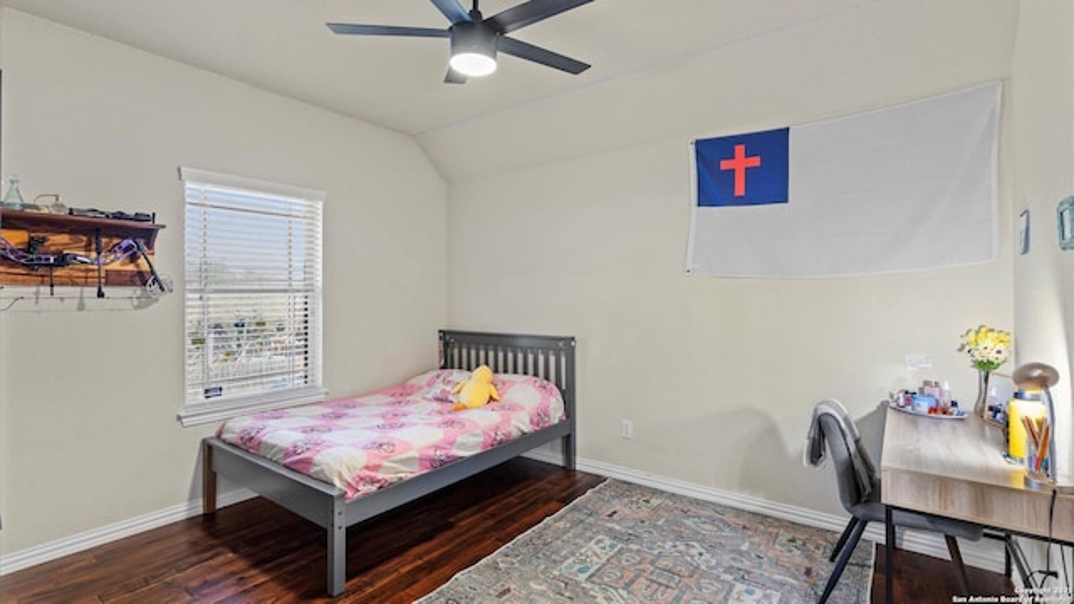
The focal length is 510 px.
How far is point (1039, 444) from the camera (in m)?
1.455
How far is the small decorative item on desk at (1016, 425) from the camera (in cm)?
164.5
